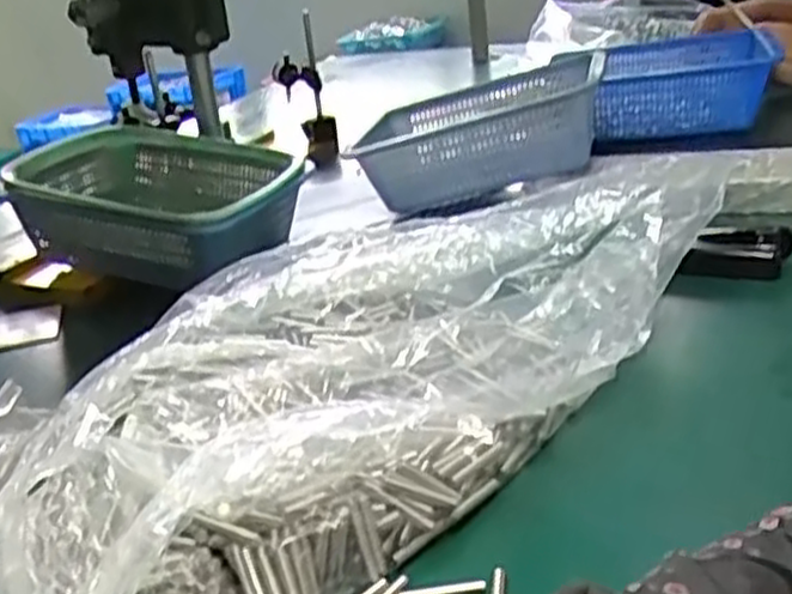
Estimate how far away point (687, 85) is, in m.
1.192
